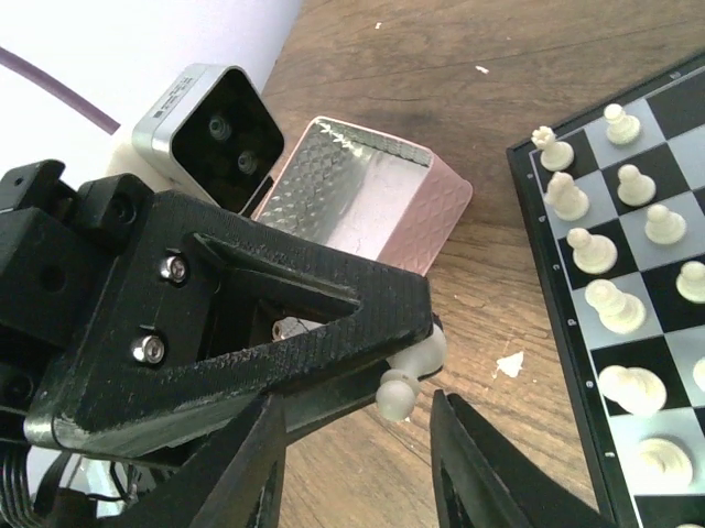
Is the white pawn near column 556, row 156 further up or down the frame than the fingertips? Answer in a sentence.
In the frame, the white pawn near column 556, row 156 appears further up.
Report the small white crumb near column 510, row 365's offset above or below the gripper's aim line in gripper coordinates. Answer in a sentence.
The up/down move of the end effector in its own frame that lines it up with the small white crumb near column 510, row 365 is 8.9 cm down.
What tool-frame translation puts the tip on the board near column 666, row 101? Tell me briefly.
16.2 cm right, 5.4 cm up and 16.9 cm forward, gripper frame.
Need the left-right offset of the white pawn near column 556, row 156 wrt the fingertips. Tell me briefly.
Approximately 11.5 cm right.
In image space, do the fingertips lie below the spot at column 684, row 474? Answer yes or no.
No.
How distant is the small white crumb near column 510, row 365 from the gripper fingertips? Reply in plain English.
About 18.3 cm from the small white crumb near column 510, row 365.
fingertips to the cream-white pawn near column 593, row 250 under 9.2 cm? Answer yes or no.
no
